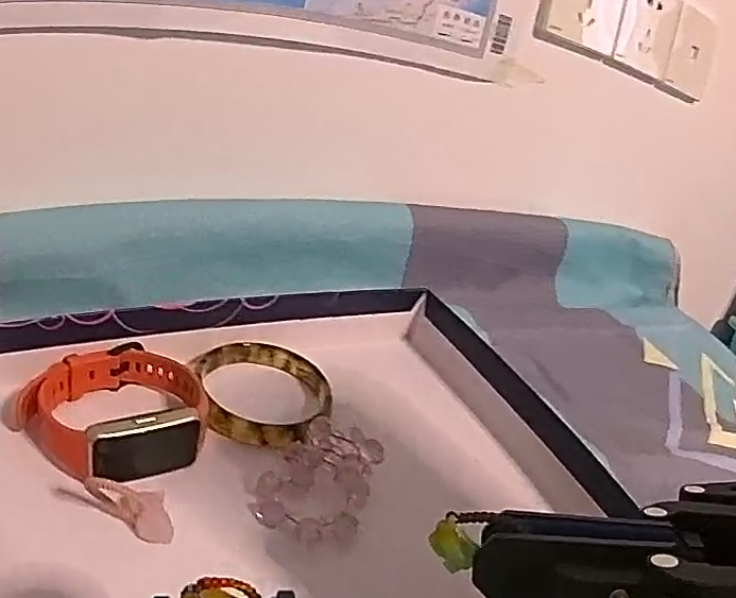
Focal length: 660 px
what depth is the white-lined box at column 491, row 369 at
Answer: 31.7 centimeters
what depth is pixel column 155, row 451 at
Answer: 21.7 centimeters
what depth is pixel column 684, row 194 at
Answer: 64.8 centimeters
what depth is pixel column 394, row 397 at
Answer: 31.0 centimeters
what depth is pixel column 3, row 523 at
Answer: 18.2 centimeters
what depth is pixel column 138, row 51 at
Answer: 29.5 centimeters
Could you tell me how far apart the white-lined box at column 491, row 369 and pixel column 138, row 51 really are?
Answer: 23.1 centimeters
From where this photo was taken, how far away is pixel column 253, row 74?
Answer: 33.6 centimeters
